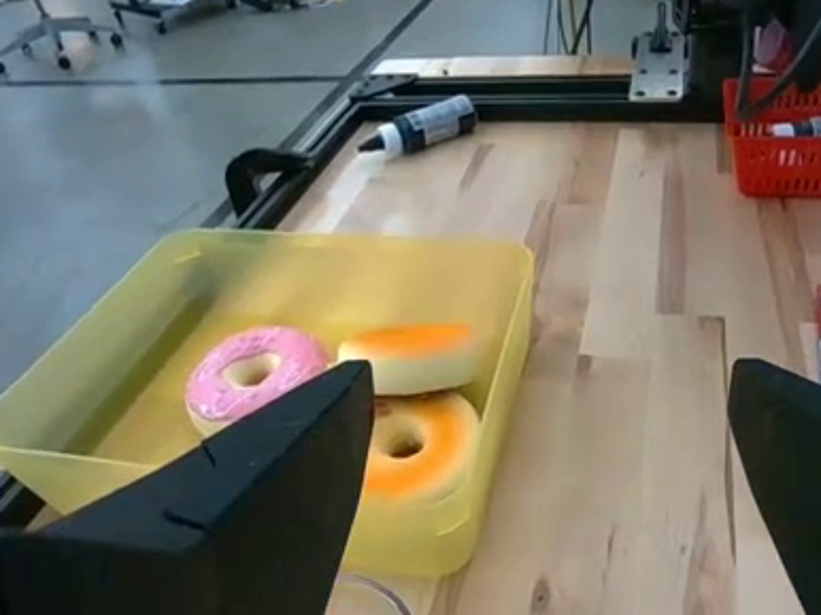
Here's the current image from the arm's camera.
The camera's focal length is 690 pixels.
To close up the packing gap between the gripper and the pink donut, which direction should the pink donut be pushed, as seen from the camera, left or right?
right
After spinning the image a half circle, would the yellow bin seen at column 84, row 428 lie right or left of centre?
right
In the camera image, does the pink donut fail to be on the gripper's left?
no
